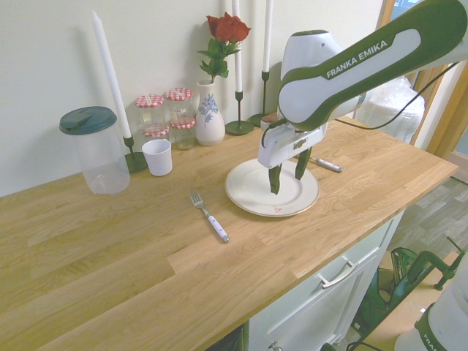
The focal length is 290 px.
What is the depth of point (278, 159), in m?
0.613
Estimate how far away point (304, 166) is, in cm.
72.7
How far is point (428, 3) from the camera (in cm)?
30.8
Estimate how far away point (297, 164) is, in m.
0.733
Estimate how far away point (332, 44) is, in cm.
49.5
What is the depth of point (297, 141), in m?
0.636
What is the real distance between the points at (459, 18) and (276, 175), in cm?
42.6
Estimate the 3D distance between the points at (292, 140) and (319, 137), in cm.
10.7
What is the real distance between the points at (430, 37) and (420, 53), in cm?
1.6
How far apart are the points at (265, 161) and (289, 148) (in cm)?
6.3
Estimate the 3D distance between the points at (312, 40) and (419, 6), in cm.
20.2
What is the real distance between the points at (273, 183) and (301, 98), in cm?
29.2
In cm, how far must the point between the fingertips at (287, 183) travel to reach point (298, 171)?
4.4
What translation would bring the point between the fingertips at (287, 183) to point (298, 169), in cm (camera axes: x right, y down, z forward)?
3.0, -3.5, 0.8
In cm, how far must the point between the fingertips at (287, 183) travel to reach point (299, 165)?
5.4
